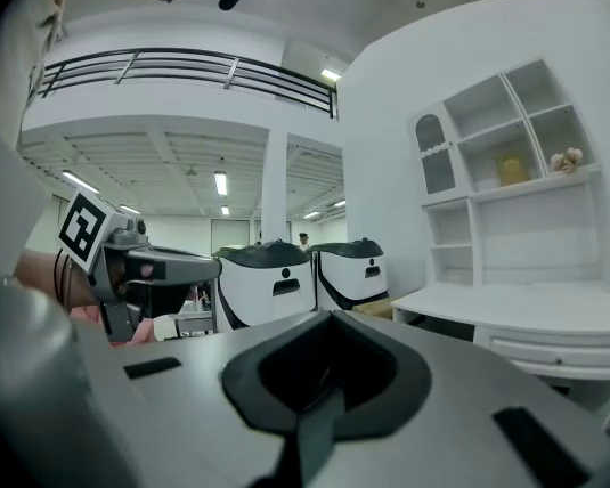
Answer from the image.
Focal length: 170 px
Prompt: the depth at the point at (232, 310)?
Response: Approximately 0.84m.

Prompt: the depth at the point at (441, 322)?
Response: Approximately 0.85m.

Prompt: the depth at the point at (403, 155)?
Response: Approximately 1.22m.

